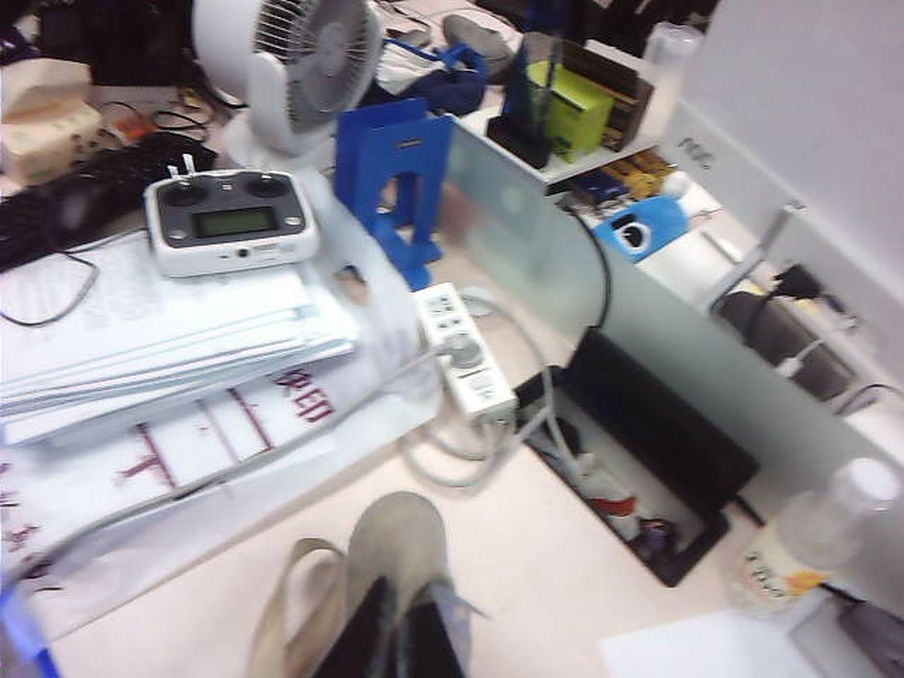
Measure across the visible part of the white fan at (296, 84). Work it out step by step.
True size ~ 20.9 cm
Opposite edges: (215, 84), (369, 84)
Apparent size = 369 - 215 = 154 px
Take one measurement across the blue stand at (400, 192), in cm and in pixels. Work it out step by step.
True size ~ 14.3 cm
Opposite edges: (336, 187), (440, 196)
Apparent size = sqrt((440 - 336)**2 + (196 - 187)**2) = 104 px
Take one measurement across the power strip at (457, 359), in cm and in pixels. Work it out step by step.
True size ~ 5.7 cm
Opposite edges: (442, 368), (484, 344)
Apparent size = sqrt((484 - 442)**2 + (368 - 344)**2) = 48 px
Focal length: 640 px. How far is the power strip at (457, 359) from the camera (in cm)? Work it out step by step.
Distance = focal length * true size / apparent size = 640 * 5.7 / 48 = 76.0 cm
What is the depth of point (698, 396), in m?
0.692
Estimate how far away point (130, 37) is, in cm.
103.5
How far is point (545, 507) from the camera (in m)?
0.664
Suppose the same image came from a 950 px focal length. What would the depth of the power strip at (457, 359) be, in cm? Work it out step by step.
Distance = focal length * true size / apparent size = 950 * 5.7 / 48 = 112.8 cm
